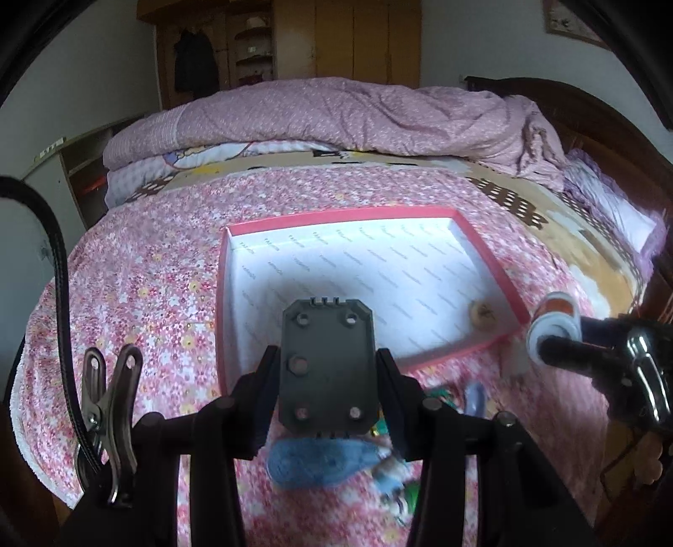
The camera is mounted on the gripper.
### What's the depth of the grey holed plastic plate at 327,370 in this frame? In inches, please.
4.4 inches or so.

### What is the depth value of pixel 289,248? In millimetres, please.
Approximately 272 millimetres.

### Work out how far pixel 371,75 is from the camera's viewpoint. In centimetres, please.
About 207.9 centimetres.

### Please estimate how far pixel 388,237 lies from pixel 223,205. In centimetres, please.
25.0 centimetres or so.

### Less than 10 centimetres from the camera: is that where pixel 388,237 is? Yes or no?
no

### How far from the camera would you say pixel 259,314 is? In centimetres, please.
Depth: 22.2 centimetres.

